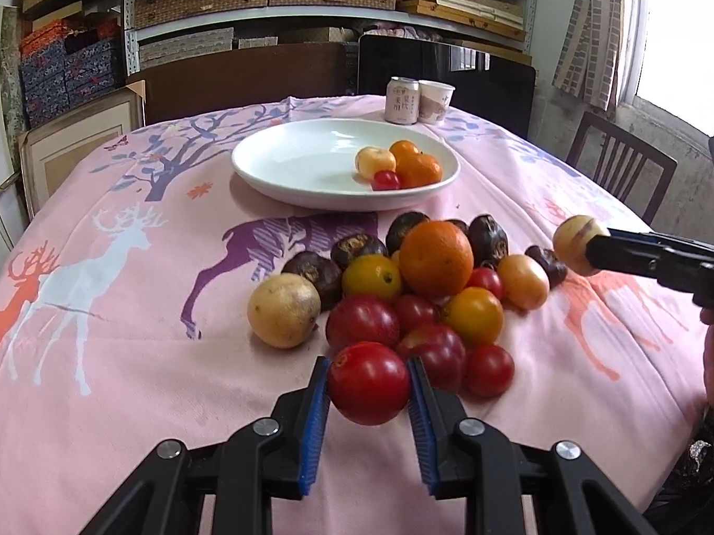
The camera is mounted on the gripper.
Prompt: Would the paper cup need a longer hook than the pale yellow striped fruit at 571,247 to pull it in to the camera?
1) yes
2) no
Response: 1

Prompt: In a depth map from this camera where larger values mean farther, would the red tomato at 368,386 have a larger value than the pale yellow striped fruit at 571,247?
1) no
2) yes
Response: 1

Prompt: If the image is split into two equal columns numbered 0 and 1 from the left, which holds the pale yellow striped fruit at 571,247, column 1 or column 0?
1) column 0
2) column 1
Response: 2

